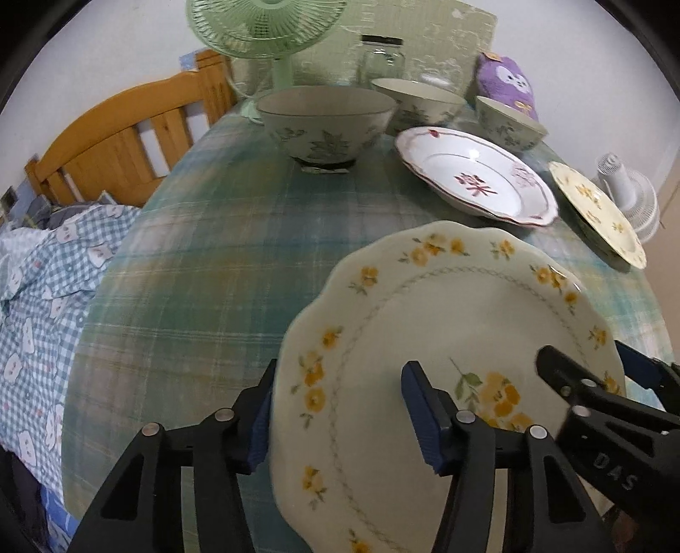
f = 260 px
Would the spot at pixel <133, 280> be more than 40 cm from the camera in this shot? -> no
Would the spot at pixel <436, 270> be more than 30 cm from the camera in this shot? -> no
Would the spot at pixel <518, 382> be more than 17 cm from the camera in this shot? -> no
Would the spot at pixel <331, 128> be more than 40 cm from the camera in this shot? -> no
